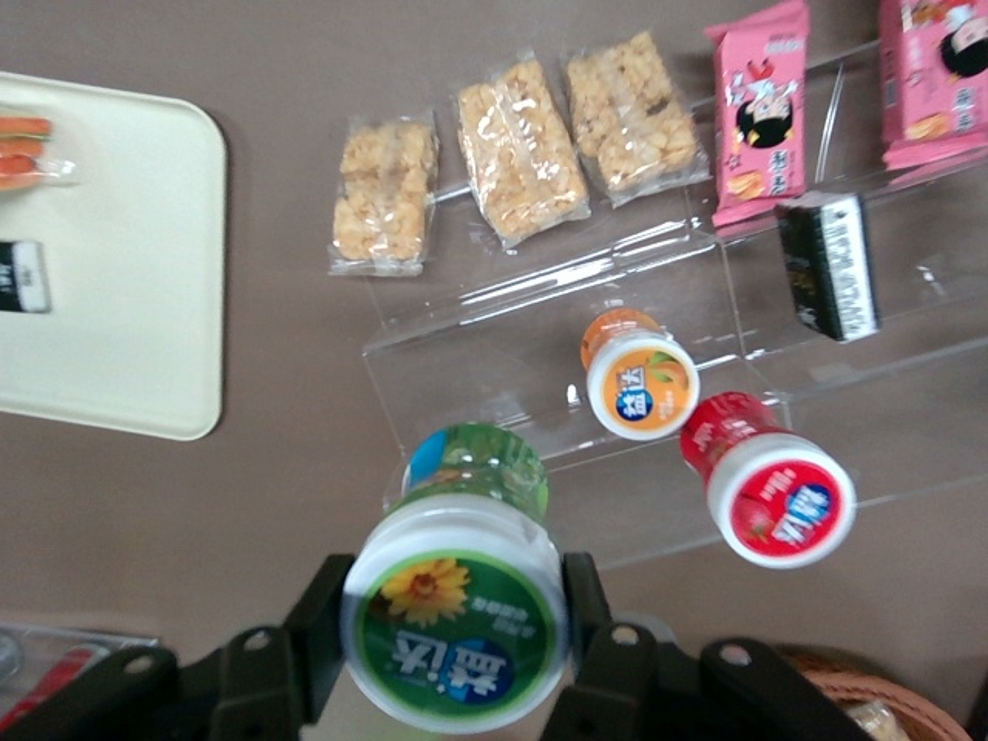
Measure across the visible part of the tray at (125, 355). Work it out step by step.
Actual span ~ 26.9 cm
Edges: (112, 90), (112, 428)
Apparent span = 428 - 90 = 338 px
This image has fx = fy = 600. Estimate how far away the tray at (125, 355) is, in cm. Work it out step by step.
Distance = focal length * actual span / apparent span = 600 * 26.9 / 338 = 47.8 cm
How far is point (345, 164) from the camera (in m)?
0.408
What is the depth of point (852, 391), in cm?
46.0
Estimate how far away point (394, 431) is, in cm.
49.3
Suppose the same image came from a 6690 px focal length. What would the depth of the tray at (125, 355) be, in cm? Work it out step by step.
Distance = focal length * actual span / apparent span = 6690 * 26.9 / 338 = 532.4 cm
